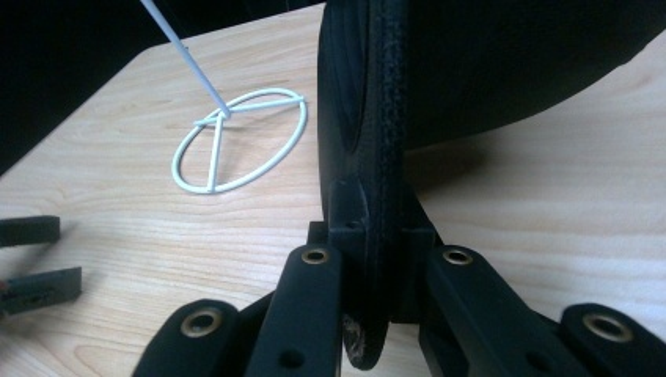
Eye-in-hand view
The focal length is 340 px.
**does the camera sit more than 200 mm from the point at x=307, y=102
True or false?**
true

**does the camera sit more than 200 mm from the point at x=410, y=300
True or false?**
false

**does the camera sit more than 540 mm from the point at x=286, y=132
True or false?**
false

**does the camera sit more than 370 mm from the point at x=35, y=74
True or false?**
true

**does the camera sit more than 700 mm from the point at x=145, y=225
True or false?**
false

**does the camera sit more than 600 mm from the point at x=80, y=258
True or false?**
false

